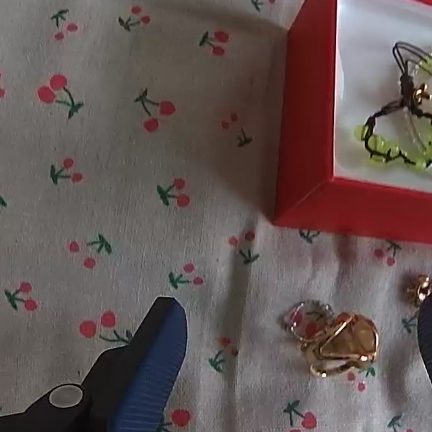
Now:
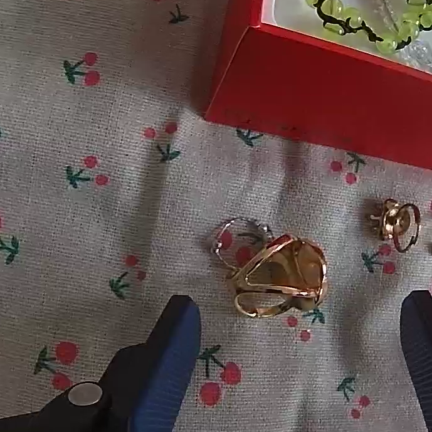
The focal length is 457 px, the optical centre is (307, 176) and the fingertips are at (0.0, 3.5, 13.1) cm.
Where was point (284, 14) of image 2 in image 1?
[339, 149]
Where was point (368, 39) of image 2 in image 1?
[404, 163]
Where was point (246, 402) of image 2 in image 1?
out of view
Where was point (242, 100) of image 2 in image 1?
[308, 216]
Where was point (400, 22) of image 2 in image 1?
[426, 143]
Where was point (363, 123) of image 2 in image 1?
[401, 223]
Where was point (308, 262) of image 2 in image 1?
[360, 330]
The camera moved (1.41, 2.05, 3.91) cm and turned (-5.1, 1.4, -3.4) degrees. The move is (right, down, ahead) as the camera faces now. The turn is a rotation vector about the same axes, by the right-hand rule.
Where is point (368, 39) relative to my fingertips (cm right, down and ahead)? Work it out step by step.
Match in image 1: (404, 163)
Lens distortion: small
Without the rotation = (404, 163) rotated by (5.1, -1.4, 3.4) degrees = (395, 128)
Shift in y = 128 - 39 = 89 px
Pixels from centre = 128 - 176 = -48 px
Depth = (focal length · move down - pixels from centre · move ahead) / shift = (457 · 2.05 - (-48) · 3.91) / 89 = (936.85 - (-187.68)) / 89 = 1124.53 / 89 = 12.6 cm
Right of the camera ≈ 1.8 cm
Down from the camera ≈ -3.9 cm
Offset = (right, down, depth) - fingertips = (1.8, -3.9, 12.6) - (0.0, 3.5, 13.1) = (1.8, -7.4, -0.5) cm
Between the fingers? no
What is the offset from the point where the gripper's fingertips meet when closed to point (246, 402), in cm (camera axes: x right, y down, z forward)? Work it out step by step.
Match in image 1: out of view, so can't triangulate
Depth ≈ 12.4 cm
Right of the camera ≈ -1.8 cm
Down from the camera ≈ 6.8 cm
Offset = (right, down, depth) - fingertips = (-1.8, 6.8, 12.4) - (0.0, 3.5, 13.1) = (-1.8, 3.3, -0.7) cm
Between the fingers? no
